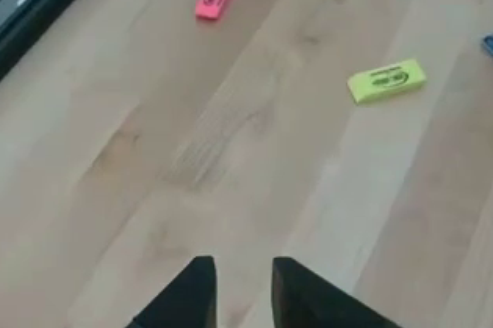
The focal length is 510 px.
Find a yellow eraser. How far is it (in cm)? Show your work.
Position in the image: (374, 85)
Edge pixels: (351, 91), (422, 72)
Span in the image = √((422 − 351)² + (91 − 72)²) = 73 px
Real span ≈ 5.0 cm
Depth = focal length × real span ÷ span in the image = 510 × 5.0 ÷ 73 = 34.9 cm
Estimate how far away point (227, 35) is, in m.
0.389
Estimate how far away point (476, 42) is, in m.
0.357
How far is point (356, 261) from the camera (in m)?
0.292
